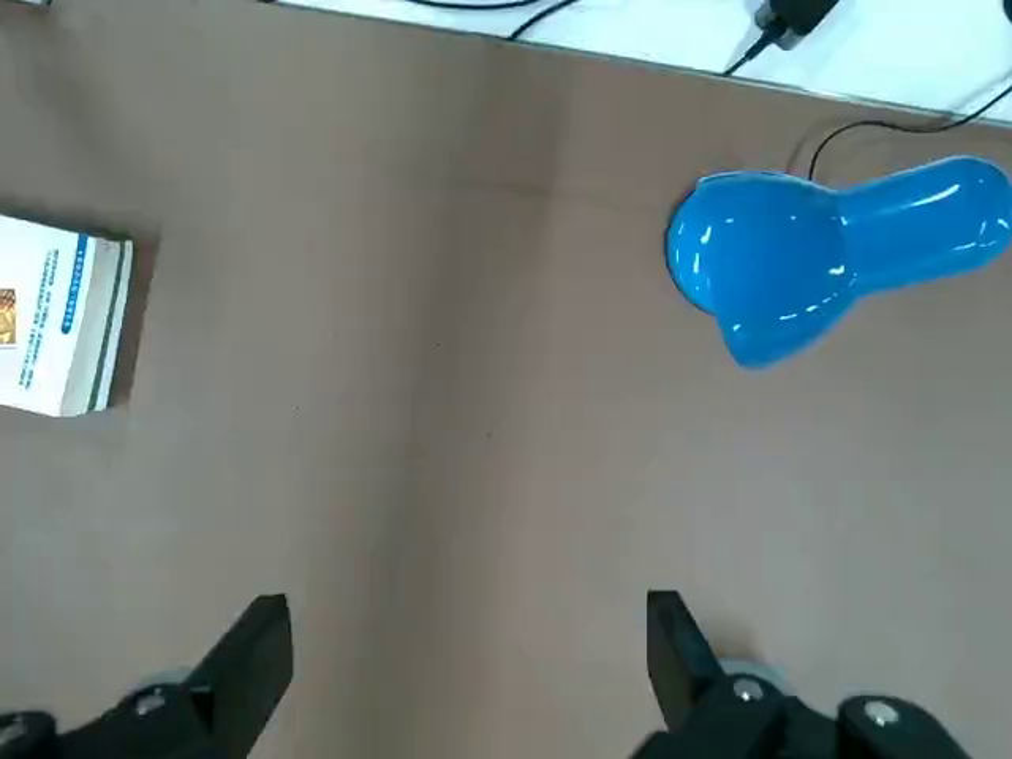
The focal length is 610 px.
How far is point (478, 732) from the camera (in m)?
0.630
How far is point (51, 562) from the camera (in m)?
0.617
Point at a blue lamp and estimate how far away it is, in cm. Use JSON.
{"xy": [775, 253], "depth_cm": 29.3}
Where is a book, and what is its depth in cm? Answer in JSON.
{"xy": [65, 280], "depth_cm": 54.9}
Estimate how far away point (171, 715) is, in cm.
9.3
